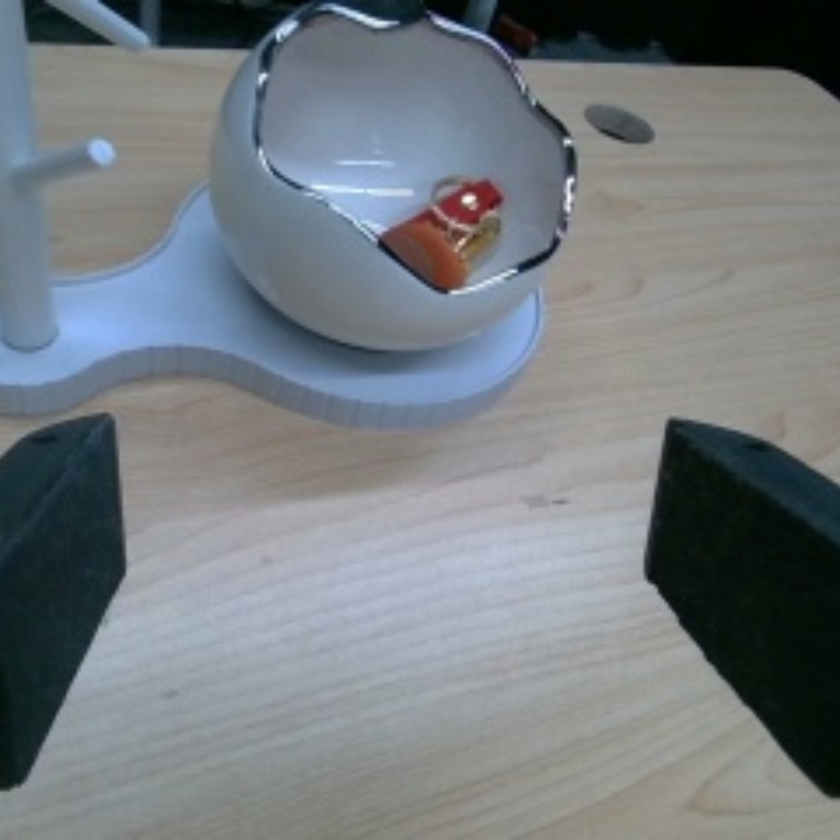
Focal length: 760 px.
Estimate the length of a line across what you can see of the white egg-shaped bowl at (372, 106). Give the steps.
Physical size ~ 13.3 cm
Edges: (211, 161), (573, 200)
Size in pixels = sqrt((573 - 211)**2 + (200 - 161)**2) = 364 px
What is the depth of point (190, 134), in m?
0.403
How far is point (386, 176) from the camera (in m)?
0.328
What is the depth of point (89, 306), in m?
0.292
